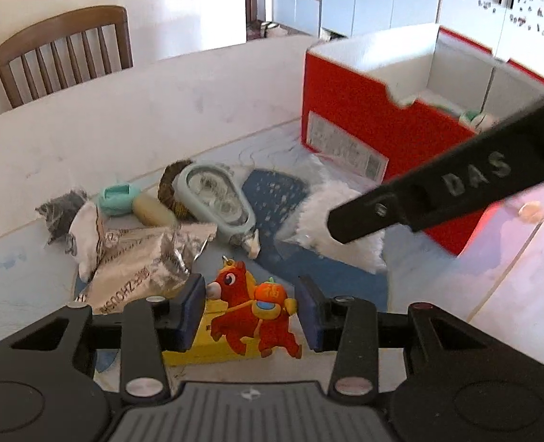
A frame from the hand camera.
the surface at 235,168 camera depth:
343 millimeters
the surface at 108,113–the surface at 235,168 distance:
210 millimeters
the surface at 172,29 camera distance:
1120 millimeters
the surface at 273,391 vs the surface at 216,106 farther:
The surface at 216,106
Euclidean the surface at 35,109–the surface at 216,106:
283 millimeters
